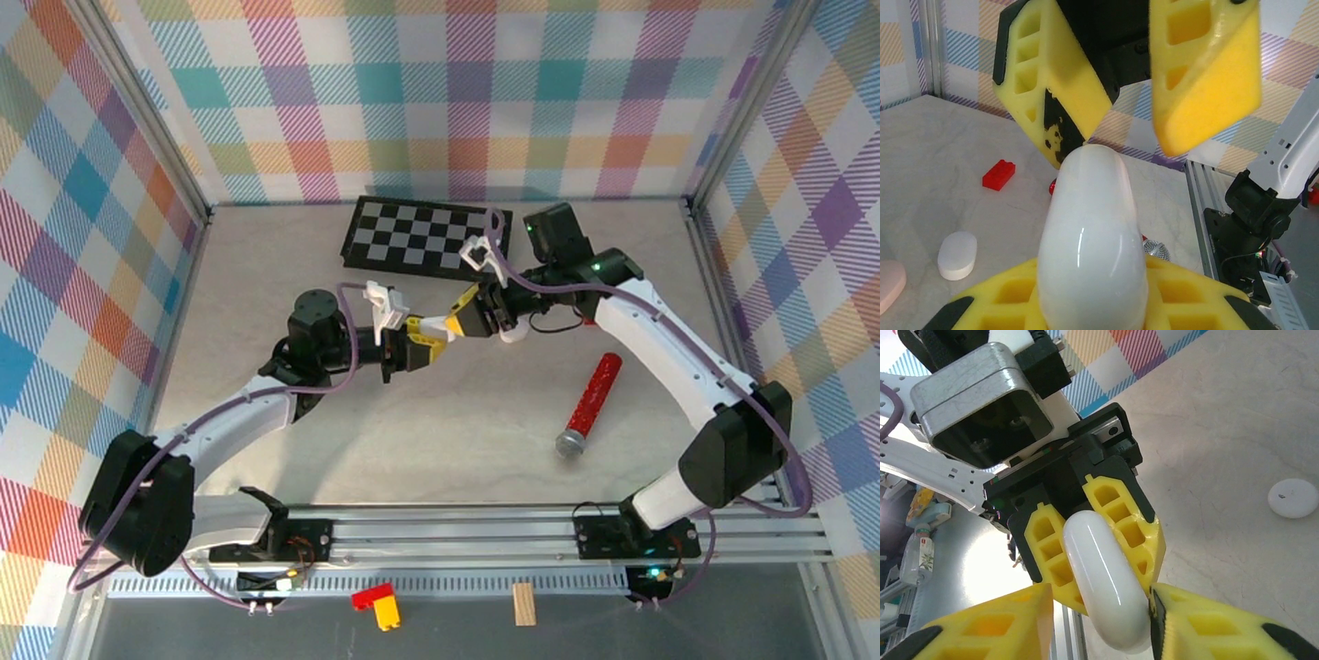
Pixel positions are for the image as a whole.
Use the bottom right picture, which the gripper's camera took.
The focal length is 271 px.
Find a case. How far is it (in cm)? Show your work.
Pixel: (1102, 585)
Edges: (1081, 595), (1132, 570)
Span in pixels = √((1132 - 1081)² + (595 - 570)²) = 57 px
True span ≈ 2.1 cm
Depth = focal length × true span / span in pixels = 271 × 2.1 / 57 = 10.0 cm
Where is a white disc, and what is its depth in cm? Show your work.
Pixel: (1293, 498)
Edges: (1293, 478), (1293, 519)
Span in pixels = 519 - 478 = 41 px
True span ≈ 4.9 cm
Depth = focal length × true span / span in pixels = 271 × 4.9 / 41 = 32.4 cm
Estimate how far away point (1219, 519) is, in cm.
36.8
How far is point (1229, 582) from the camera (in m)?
0.324
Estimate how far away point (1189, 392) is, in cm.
51.4
